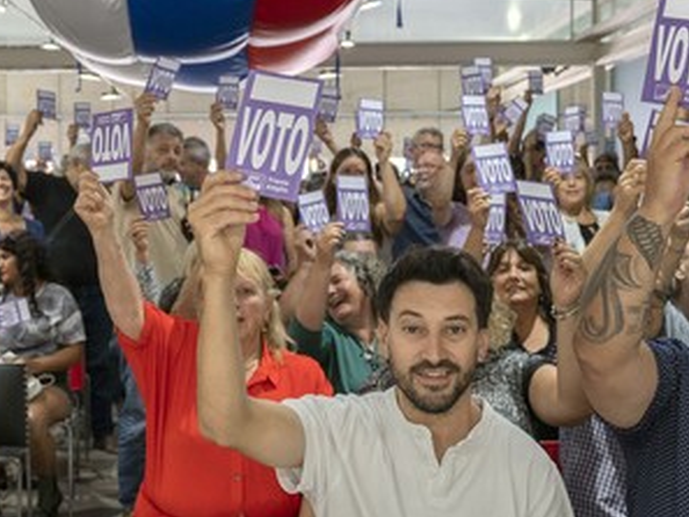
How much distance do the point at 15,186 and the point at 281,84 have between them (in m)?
4.48

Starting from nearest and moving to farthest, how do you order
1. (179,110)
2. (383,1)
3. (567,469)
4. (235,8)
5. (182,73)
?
(567,469) → (235,8) → (182,73) → (383,1) → (179,110)

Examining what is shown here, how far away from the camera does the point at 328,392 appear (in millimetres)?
3201

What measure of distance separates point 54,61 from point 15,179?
6579 millimetres

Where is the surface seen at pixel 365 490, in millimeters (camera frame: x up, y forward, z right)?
(-397, 2204, 34)

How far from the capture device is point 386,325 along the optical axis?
2.31 meters

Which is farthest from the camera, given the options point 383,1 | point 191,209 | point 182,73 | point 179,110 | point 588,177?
point 179,110

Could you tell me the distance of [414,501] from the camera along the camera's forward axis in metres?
2.19

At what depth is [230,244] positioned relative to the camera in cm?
209

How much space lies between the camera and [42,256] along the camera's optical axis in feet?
19.1

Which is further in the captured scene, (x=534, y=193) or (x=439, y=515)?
(x=534, y=193)

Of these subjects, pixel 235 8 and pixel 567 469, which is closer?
pixel 567 469

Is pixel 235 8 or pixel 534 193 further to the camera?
pixel 235 8

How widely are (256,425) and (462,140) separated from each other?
403 centimetres

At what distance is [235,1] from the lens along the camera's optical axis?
8.15 metres

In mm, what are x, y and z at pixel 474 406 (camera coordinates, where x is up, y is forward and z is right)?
(-267, 2331, 231)

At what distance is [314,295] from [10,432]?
181cm

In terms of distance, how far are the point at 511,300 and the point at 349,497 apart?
144 centimetres

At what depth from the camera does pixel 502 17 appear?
52.5ft

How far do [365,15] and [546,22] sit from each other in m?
2.20

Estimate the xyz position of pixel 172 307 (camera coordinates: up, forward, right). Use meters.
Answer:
(-0.13, 3.43, -0.46)

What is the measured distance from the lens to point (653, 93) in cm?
244

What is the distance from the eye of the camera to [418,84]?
70.5 feet
